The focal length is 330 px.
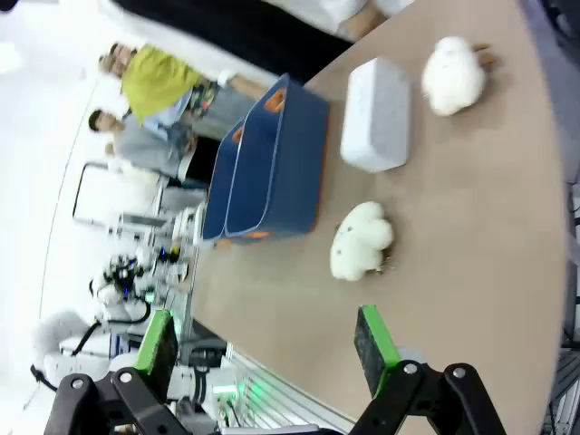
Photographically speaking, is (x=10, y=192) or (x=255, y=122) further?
(x=10, y=192)

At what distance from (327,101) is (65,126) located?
218.86 inches

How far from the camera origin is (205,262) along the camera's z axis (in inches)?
44.34

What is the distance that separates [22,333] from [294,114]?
17.939 feet

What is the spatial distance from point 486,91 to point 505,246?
0.558 feet

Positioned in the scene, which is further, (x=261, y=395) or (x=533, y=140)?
(x=261, y=395)

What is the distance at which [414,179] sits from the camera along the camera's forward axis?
0.37m

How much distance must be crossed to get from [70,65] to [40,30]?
3.142ft

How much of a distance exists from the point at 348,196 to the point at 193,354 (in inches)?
84.09

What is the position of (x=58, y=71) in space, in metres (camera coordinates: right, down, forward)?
(-4.000, -2.632, 4.204)

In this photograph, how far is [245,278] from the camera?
76.4 centimetres

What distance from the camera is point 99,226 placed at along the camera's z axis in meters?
4.64

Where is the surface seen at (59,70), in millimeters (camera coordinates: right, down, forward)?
(-3986, -2649, 4208)

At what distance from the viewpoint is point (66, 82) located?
14.396 ft

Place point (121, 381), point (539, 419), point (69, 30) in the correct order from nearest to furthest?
1. point (121, 381)
2. point (539, 419)
3. point (69, 30)

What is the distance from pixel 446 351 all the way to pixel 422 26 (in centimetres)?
42.7

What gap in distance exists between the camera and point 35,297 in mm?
3856

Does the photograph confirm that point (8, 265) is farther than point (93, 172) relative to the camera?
No

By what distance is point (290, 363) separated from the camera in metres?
0.52

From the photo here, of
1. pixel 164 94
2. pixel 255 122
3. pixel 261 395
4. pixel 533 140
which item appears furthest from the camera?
pixel 164 94

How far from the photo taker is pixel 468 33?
315 mm

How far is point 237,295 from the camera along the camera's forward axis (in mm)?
786

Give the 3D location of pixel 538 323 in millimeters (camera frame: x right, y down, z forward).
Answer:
(203, 82, 205)
